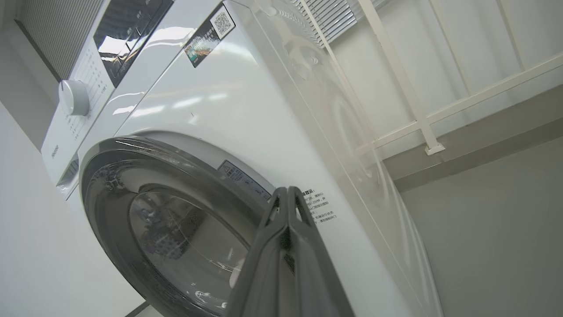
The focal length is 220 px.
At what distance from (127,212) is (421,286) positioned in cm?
57.7

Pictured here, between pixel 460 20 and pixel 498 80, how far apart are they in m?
0.31

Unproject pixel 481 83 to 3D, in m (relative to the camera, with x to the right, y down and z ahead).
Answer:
(0.911, -0.345, 0.980)

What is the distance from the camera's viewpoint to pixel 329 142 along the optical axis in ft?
0.92

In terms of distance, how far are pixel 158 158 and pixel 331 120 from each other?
0.798ft

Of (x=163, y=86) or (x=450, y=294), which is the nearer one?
(x=163, y=86)

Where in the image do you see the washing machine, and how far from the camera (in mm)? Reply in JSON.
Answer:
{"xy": [246, 109], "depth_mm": 244}

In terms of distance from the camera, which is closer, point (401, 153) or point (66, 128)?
point (66, 128)

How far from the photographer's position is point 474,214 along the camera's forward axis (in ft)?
2.30

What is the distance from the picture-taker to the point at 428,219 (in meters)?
0.79

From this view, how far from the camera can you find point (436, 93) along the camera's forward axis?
1.07m

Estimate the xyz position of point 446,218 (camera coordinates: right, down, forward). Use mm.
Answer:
(594, 214, 753)

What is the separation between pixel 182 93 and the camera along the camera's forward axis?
26.7 cm

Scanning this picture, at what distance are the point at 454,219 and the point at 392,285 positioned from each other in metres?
0.65

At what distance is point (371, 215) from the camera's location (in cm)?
30.2

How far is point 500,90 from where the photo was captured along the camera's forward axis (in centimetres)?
90.2

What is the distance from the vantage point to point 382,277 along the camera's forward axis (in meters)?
0.26

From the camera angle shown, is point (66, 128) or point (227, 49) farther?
point (66, 128)
